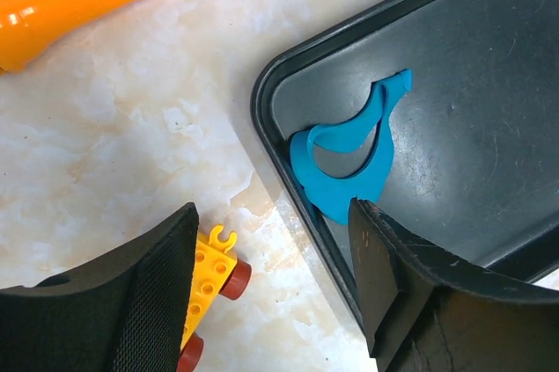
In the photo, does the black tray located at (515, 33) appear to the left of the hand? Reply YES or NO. NO
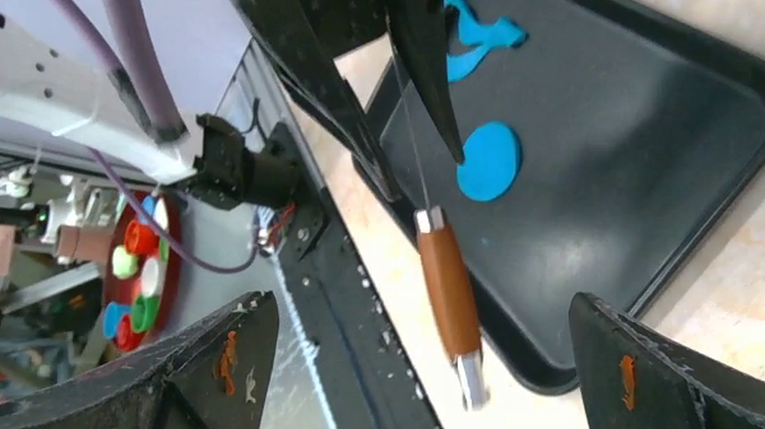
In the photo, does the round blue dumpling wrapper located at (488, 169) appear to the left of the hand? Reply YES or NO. NO
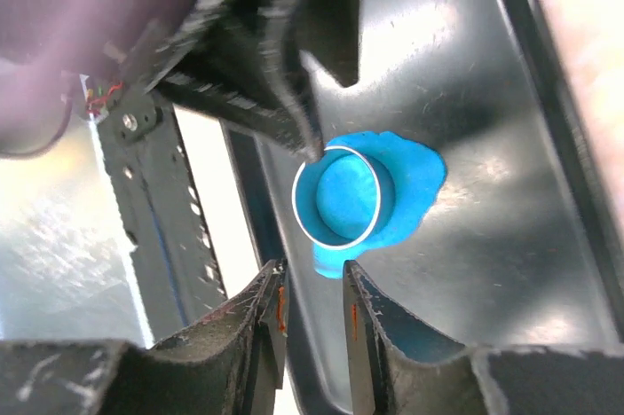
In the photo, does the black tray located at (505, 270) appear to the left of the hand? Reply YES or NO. NO
